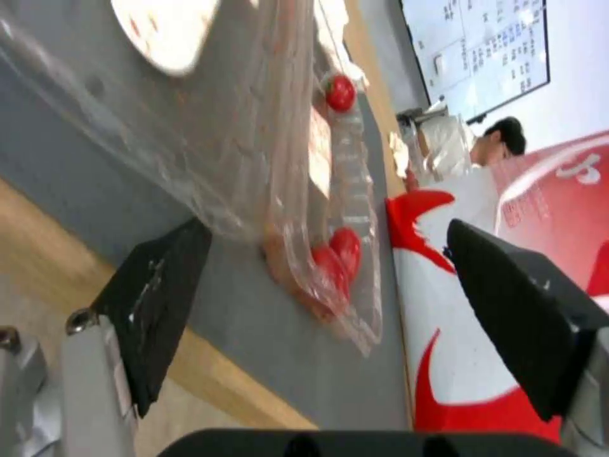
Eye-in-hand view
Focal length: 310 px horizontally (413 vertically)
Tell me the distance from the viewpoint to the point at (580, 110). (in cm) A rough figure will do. 270
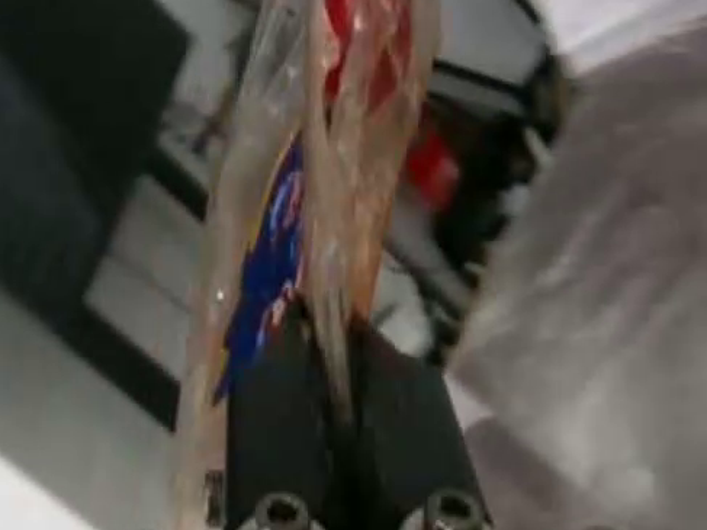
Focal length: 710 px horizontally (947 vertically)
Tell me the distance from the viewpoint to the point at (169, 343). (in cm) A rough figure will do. 117
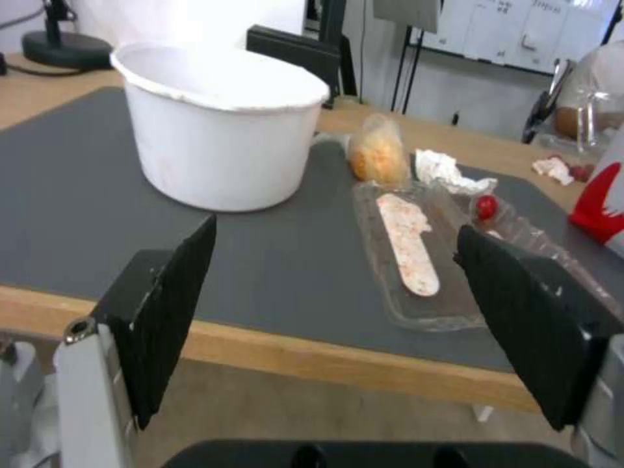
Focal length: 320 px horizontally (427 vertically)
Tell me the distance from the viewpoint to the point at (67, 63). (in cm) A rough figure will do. 54
